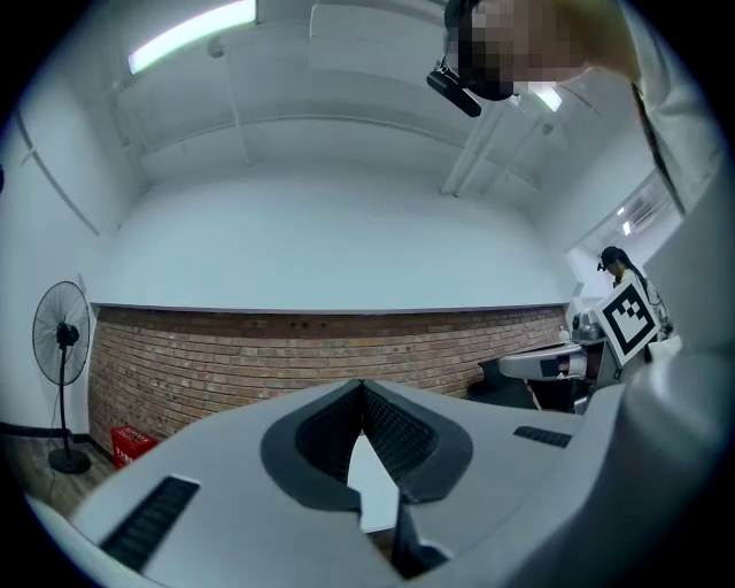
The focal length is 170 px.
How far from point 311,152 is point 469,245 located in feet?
6.382

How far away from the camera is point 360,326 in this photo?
3.680 ft

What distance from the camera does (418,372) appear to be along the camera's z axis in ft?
3.468

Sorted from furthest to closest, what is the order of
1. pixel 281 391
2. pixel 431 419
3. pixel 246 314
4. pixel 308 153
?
pixel 308 153 > pixel 246 314 > pixel 281 391 > pixel 431 419

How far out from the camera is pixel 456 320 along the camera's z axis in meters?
1.279

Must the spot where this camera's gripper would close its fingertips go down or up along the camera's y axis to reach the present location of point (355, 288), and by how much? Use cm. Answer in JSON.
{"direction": "up", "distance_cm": 8.4}

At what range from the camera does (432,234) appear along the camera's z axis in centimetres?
143.7

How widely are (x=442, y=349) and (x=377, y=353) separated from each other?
487 millimetres

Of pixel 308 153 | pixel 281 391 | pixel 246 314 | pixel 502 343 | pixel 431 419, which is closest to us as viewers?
pixel 431 419

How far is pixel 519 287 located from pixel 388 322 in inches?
56.95

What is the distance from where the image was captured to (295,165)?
1.535m

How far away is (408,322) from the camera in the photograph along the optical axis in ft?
3.929

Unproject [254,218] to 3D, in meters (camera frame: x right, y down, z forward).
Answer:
(-0.886, -0.591, 1.161)

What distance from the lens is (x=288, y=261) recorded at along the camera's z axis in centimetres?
106.6

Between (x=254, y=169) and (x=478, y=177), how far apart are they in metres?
2.855

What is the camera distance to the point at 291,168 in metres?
1.506

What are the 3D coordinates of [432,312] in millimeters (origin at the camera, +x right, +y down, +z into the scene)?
(495, 146, 1265)

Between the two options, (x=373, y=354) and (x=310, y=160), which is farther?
(x=310, y=160)

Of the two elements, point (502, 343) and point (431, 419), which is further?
point (502, 343)

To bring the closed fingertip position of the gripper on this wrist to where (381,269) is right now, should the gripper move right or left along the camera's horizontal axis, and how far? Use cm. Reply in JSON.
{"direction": "right", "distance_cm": 9.2}

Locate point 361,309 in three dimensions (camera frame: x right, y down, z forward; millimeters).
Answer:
(-36, 94, 1026)

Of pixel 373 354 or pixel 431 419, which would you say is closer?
pixel 431 419

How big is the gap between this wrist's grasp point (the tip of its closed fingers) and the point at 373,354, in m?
1.008

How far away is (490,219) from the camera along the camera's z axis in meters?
1.833

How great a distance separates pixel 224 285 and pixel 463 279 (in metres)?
1.721

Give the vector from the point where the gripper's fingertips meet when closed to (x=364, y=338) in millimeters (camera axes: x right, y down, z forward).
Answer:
(-25, 233, 985)

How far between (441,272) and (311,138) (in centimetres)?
189.2
